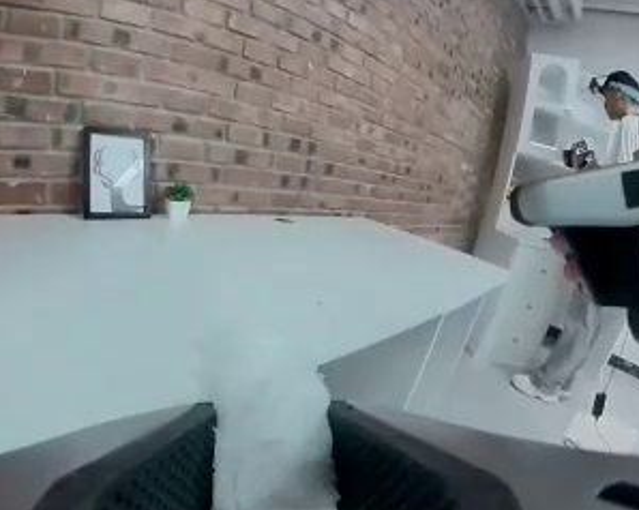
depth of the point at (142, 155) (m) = 0.653
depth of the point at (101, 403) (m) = 0.193
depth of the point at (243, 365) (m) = 0.103
